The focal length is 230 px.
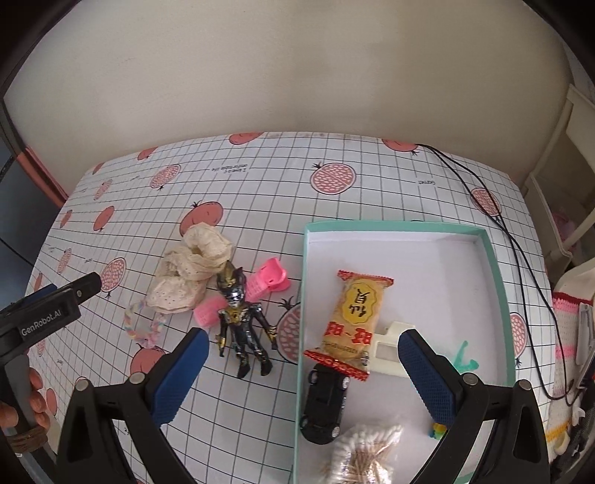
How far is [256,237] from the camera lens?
0.925 ft

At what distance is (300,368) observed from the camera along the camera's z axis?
178 millimetres

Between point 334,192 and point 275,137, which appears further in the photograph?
point 275,137

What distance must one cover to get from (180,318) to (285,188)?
225 mm

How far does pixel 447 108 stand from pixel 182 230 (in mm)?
520

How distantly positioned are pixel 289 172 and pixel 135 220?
0.290 meters

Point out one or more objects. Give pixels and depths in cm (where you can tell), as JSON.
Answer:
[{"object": "snack packet", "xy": [353, 320], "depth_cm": 18.6}, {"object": "black cable", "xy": [518, 261]}, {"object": "teal box", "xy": [495, 261], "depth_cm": 20.2}, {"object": "black toy car", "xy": [324, 404], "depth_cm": 16.7}]

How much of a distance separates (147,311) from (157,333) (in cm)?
5.7

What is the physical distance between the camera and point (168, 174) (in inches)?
14.81

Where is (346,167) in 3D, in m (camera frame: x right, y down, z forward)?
(0.068, -0.146, 0.326)

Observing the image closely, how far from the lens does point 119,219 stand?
0.340 m

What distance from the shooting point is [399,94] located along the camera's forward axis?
0.310m

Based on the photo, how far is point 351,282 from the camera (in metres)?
0.214

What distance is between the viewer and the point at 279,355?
21.6cm

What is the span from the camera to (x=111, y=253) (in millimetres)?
303

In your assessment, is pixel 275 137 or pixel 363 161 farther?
pixel 275 137

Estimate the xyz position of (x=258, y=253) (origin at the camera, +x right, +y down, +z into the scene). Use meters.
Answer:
(-0.052, -0.012, 0.271)

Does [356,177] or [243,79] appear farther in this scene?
[243,79]
